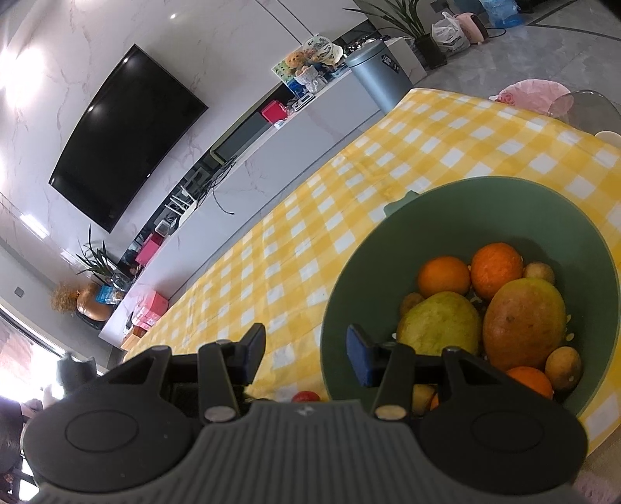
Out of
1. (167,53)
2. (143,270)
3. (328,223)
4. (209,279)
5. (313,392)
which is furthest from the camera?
(143,270)

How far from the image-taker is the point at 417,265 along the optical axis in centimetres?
23.5

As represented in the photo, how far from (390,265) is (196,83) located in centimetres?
187.6

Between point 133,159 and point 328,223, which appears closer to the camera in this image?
point 328,223

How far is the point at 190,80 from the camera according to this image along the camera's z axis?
58.77 inches

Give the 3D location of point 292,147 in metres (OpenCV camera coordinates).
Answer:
(-0.082, -0.671, 1.635)

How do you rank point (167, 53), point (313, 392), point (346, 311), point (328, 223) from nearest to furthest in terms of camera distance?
point (346, 311) < point (313, 392) < point (328, 223) < point (167, 53)

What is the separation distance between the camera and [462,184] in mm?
191

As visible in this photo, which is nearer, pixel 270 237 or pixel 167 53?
pixel 270 237

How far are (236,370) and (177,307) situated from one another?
26.27 inches

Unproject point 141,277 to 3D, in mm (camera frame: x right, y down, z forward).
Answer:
(-1298, 135, 2039)

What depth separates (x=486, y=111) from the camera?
1.074ft

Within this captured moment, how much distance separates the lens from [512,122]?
0.281 metres

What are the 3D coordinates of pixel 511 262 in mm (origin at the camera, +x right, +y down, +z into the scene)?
(147, 1, 172)

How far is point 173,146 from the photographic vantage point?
1.731 metres

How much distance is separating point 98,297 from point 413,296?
288.8cm

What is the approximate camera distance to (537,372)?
0.370ft

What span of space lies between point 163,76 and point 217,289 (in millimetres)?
1608

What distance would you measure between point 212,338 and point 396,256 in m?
0.359

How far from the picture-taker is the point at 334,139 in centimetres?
163.4

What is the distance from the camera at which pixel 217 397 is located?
0.203ft

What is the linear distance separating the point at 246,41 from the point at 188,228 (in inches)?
50.91

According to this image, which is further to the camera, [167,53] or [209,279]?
[167,53]
